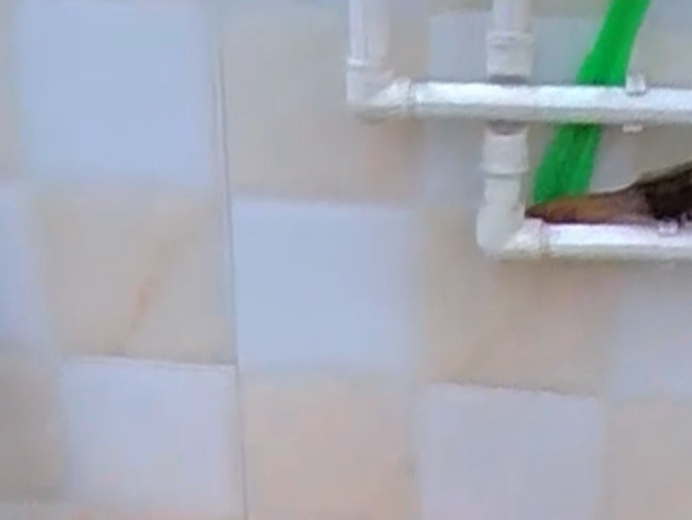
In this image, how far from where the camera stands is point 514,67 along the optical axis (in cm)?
74.3

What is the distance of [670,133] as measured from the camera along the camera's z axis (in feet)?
2.39

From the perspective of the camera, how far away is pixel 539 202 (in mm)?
796

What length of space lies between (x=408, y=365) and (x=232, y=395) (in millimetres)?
140

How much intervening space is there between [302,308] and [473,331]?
12.5cm

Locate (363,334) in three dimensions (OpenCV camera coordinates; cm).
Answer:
(1.3, 5.5, 84.6)

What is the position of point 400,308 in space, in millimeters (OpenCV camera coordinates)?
(40, 35, 828)

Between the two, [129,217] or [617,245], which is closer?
[617,245]

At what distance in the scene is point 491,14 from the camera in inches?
28.86

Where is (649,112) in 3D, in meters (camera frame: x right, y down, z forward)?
(0.195, -0.095, 0.725)

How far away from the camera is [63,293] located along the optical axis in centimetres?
103.1

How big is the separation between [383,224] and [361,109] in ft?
0.28

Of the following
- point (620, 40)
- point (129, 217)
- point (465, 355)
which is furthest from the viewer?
point (129, 217)

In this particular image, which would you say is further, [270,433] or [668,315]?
[270,433]

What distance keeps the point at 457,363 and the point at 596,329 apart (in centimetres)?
10.6

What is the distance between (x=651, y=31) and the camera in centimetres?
73.6

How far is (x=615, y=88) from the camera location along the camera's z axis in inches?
29.13

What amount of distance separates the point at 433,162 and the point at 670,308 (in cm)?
20.1

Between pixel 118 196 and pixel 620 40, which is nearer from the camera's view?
pixel 620 40

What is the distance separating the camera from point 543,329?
32.78 inches

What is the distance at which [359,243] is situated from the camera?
80.1 cm

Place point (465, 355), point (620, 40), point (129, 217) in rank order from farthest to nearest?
point (129, 217)
point (465, 355)
point (620, 40)

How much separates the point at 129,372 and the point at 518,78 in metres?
0.39
